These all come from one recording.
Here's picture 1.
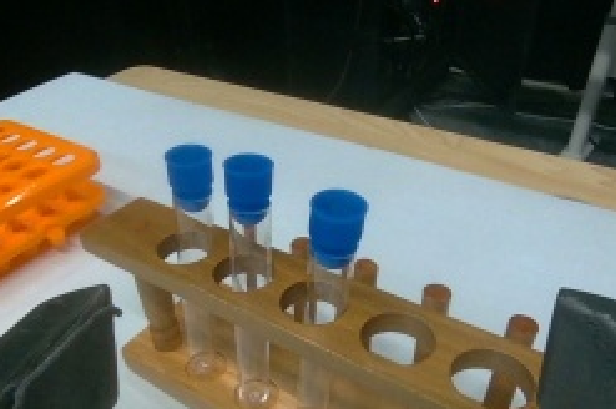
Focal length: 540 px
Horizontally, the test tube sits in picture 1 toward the left.
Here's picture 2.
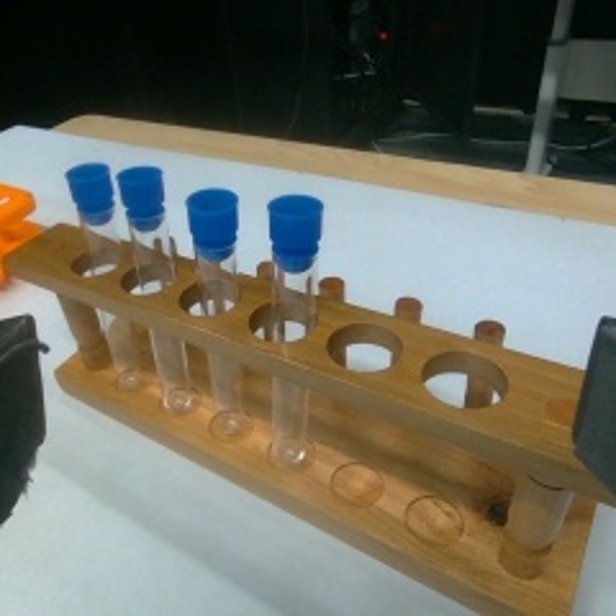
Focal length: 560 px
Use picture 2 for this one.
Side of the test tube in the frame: left.
